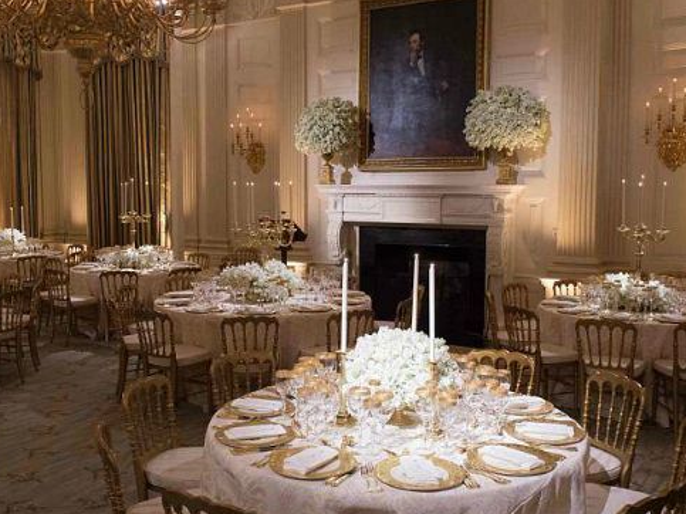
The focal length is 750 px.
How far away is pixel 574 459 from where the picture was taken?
10.1 feet

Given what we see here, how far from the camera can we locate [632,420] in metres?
4.00

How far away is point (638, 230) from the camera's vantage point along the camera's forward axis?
7.19m

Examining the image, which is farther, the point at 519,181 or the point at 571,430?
the point at 519,181

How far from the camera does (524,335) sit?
20.9 feet

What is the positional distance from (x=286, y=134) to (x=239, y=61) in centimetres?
151

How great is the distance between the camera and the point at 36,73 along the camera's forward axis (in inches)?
494

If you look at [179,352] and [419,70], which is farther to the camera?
[419,70]

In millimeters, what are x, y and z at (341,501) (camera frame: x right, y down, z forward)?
(-8, 871, 2714)

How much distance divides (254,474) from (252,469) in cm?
4

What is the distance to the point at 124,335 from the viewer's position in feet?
21.2

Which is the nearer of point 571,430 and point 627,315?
point 571,430

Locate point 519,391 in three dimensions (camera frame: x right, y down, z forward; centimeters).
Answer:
(100, 77, 441)

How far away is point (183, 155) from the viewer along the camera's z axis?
1102 centimetres

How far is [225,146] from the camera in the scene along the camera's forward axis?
424 inches

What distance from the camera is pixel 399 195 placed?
906 cm

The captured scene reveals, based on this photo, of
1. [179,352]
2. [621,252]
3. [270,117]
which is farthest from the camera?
[270,117]

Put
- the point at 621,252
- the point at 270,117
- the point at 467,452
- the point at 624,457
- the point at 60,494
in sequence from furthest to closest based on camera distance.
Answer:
the point at 270,117
the point at 621,252
the point at 60,494
the point at 624,457
the point at 467,452

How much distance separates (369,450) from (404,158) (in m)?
6.35

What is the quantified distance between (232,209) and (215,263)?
2.70 ft

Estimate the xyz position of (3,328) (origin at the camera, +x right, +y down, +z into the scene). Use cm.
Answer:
(-326, 69, 707)

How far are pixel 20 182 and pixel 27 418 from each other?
741cm

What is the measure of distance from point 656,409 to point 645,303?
0.85 m
